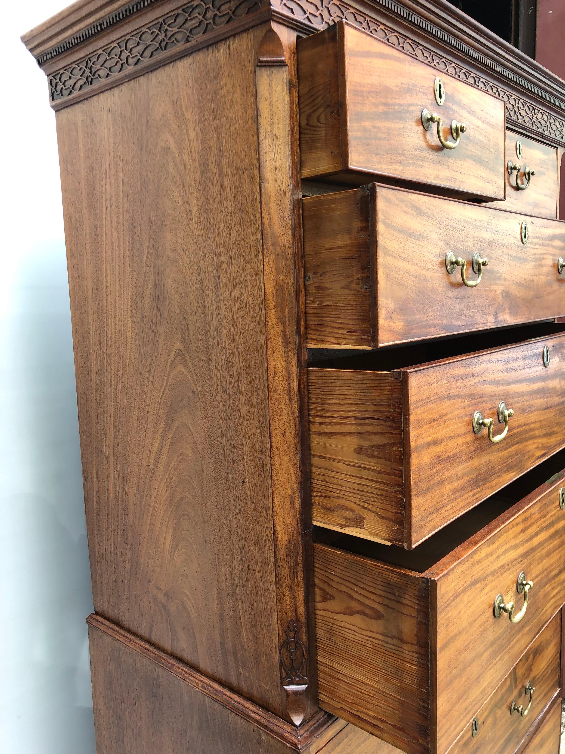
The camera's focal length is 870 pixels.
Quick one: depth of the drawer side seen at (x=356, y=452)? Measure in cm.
100.7 cm.
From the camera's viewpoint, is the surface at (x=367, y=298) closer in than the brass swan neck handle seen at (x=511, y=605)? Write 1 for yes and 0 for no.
1
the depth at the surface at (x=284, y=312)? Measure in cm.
102.3 cm.
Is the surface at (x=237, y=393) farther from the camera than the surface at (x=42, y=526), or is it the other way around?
The surface at (x=42, y=526).
